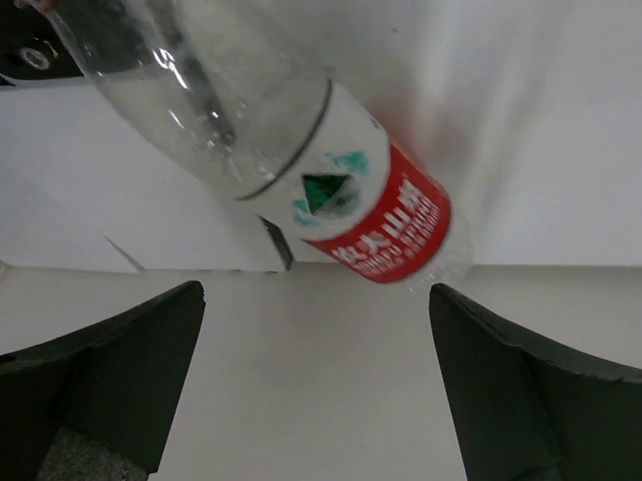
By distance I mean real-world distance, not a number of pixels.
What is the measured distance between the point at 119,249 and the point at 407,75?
277 mm

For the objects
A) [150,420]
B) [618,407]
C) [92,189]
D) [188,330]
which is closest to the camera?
[618,407]

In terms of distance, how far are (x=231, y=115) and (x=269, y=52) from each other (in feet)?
0.11

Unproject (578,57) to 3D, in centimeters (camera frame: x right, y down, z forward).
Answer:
(9.4, -6.8, 14.7)

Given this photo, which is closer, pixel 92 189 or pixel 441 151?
pixel 441 151

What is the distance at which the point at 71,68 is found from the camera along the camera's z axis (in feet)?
0.55

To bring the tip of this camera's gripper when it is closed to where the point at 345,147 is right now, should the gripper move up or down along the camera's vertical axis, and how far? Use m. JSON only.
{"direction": "up", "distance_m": 0.052}

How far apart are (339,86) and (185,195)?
0.468 feet

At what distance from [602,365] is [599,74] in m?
0.13

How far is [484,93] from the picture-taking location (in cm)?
16.6

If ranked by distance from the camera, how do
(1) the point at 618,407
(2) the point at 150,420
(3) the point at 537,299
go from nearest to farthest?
(1) the point at 618,407, (2) the point at 150,420, (3) the point at 537,299

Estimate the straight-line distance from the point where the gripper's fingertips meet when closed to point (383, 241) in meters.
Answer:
0.04

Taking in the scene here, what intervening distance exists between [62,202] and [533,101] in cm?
29.6

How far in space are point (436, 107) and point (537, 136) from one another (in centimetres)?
5.1

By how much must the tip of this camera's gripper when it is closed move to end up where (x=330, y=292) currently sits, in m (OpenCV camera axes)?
(0.006, 0.025, 0.170)

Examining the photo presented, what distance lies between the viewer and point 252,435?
0.894ft

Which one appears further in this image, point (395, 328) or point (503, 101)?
point (395, 328)

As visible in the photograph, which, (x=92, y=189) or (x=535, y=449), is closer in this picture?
(x=535, y=449)

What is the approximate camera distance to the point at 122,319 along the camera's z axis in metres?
0.10

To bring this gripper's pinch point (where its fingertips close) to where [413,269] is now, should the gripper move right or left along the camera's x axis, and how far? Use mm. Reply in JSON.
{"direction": "right", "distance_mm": 46}

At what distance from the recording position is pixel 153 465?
0.11 meters

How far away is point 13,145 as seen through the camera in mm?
223

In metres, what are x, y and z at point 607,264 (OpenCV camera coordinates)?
(0.196, 0.019, 0.274)

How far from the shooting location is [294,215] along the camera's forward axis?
0.15 meters

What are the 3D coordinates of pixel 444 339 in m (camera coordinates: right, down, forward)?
(0.037, 0.033, 0.127)

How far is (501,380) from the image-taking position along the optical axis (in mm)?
85

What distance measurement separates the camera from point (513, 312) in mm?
291
